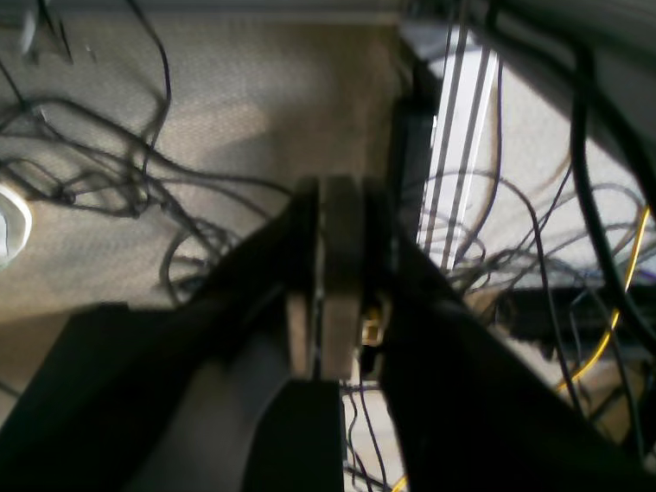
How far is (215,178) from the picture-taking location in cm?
70.0

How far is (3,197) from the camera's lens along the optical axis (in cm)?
70.5

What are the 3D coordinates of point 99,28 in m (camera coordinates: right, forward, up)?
(-0.286, 0.585, 0.273)

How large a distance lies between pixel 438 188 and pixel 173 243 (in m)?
0.430

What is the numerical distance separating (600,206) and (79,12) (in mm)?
777

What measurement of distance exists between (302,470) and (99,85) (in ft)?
1.836

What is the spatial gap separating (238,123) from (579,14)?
1.547ft

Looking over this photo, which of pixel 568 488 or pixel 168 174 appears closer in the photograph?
pixel 568 488

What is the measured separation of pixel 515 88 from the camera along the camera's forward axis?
63.3 centimetres

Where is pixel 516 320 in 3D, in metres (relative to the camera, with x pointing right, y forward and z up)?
(0.336, 0.836, -0.133)

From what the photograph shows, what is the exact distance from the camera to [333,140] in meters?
0.662

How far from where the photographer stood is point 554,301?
0.825 m

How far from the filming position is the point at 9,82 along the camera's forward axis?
0.619m

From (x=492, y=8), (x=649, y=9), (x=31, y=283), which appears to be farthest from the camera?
(x=31, y=283)

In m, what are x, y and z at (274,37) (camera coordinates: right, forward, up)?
(-0.067, 0.588, 0.262)

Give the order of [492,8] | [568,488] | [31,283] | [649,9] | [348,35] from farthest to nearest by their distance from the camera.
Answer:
1. [31,283]
2. [348,35]
3. [492,8]
4. [649,9]
5. [568,488]

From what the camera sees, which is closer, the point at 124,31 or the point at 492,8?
the point at 492,8

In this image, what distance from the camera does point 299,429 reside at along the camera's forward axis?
600 millimetres

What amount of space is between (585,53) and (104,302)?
2.710 ft

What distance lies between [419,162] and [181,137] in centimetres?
33.7

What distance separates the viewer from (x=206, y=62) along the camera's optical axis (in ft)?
1.991

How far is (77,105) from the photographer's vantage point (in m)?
0.644

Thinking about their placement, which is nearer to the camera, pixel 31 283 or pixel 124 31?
pixel 124 31
